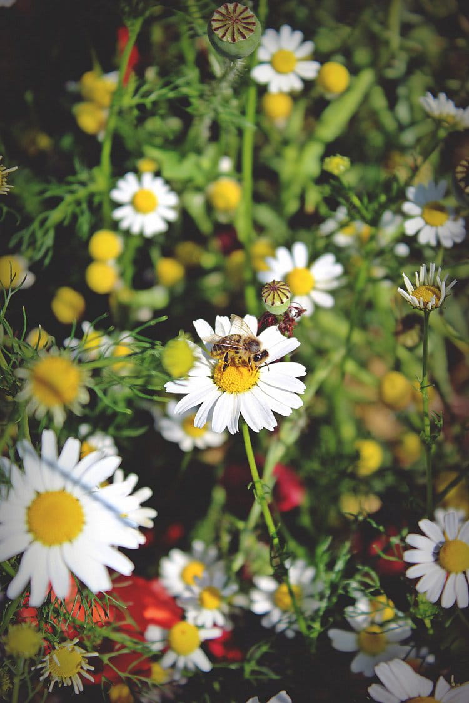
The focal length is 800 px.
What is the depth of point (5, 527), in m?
0.159
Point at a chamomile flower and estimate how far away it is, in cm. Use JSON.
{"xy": [241, 381], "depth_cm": 17.3}
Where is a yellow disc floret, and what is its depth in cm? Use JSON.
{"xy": [55, 517], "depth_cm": 16.2}
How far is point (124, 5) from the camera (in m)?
0.217
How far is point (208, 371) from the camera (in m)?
0.179
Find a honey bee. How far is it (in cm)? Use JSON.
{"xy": [237, 347], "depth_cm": 17.1}
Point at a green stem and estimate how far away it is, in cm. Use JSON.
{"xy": [426, 410], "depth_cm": 17.1}
